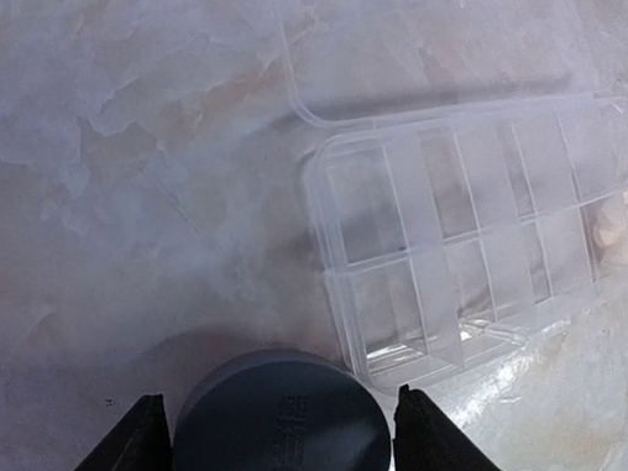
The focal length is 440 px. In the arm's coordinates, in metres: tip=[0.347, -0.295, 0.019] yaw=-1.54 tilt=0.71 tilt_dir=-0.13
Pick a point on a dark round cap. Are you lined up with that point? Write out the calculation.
Dark round cap: pixel (287, 425)
Spot straight below the gripper: (280, 414)
Offset right in the picture ≈ 0.001 m
Offset up in the picture ≈ -0.001 m
Picture right, in the arm's axes = (cos(yaw), sin(yaw)) = (cos(-1.54), sin(-1.54)) = (0.031, -1.000)
Picture up, in the arm's axes = (-sin(yaw), cos(yaw)) = (1.000, 0.031)
Move = offset right · picture right + offset up · picture up = 0.001 · (0.031, -1.000) + (-0.001) · (1.000, 0.031) = (-0.001, -0.001) m
Goal = tip + move = (0.347, -0.295) + (-0.001, -0.001) = (0.346, -0.296) m
Distance to move = √((-0.001)² + (-0.001)²) = 0.001 m
Lined up (within 0.02 m)? 0.001 < 0.02, so yes
